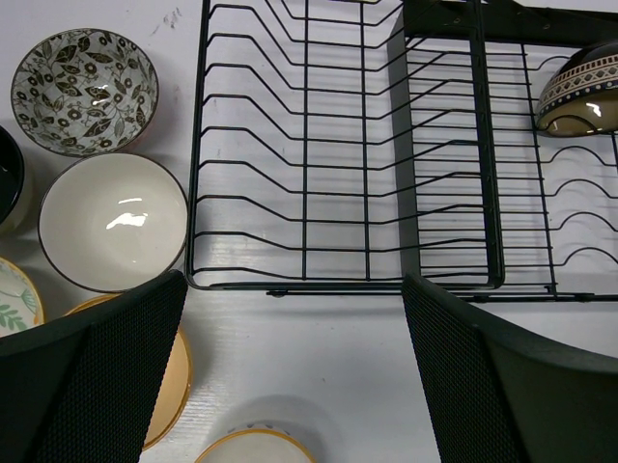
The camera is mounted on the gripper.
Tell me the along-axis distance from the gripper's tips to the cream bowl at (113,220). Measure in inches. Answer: 5.9 in more.
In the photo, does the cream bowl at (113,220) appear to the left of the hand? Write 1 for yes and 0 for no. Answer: 1
